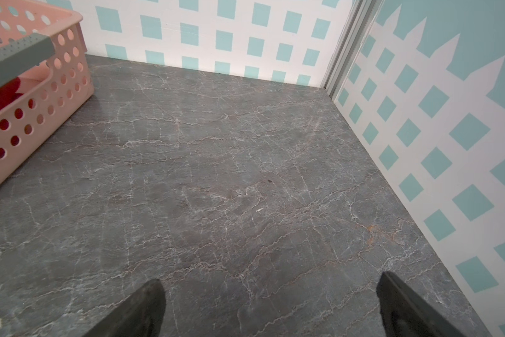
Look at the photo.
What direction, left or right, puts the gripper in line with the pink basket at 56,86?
That's left.

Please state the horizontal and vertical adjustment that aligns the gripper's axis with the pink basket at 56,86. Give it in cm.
You'd move 21.2 cm to the left and 6.7 cm up.

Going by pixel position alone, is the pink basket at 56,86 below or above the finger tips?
In the image, the pink basket at 56,86 is above the finger tips.

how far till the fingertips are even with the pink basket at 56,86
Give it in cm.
The pink basket at 56,86: 16.0 cm.

